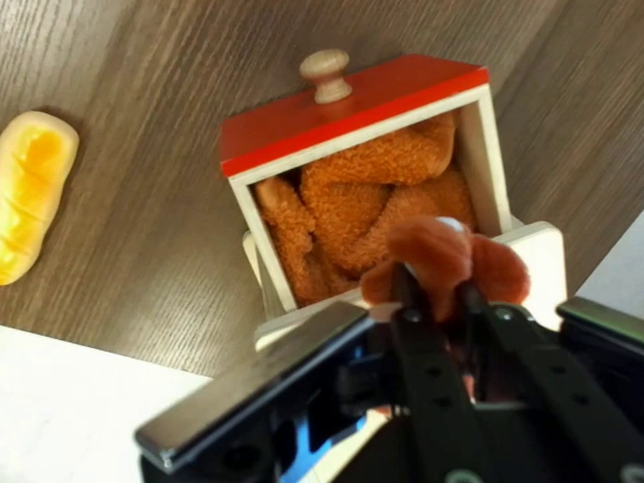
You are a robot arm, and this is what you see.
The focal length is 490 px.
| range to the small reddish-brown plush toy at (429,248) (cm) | 15 |
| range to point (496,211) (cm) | 22 |
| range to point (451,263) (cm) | 14 |
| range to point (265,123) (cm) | 23 |
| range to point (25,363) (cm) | 112 |
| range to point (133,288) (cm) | 32 |
